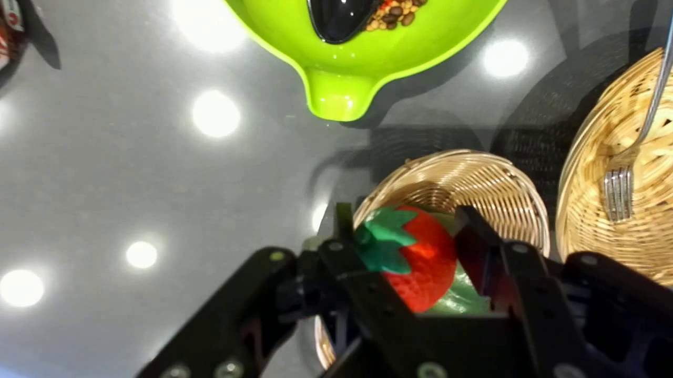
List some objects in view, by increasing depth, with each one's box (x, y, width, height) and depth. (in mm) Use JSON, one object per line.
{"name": "green plastic bowl", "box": [225, 0, 281, 121], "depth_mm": 236}
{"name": "wicker basket", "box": [314, 150, 236, 218], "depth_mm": 313}
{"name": "wicker basket", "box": [556, 49, 117, 237], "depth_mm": 330}
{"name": "metal fork", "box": [604, 16, 69, 206], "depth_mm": 333}

